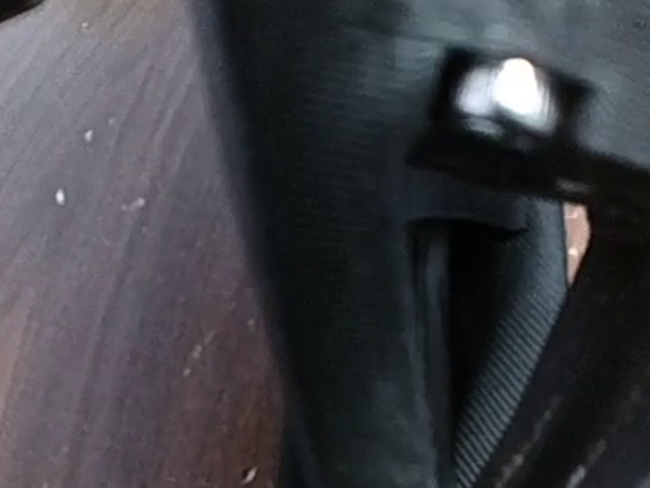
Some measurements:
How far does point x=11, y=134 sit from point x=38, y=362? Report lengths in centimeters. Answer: around 8.3 centimeters
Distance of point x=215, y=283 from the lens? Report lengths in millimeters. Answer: around 132 millimeters
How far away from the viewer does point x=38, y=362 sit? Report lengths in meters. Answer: around 0.127 meters
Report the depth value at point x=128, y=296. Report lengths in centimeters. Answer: around 13.3 centimeters
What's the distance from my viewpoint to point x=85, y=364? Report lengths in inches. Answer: around 4.9 inches
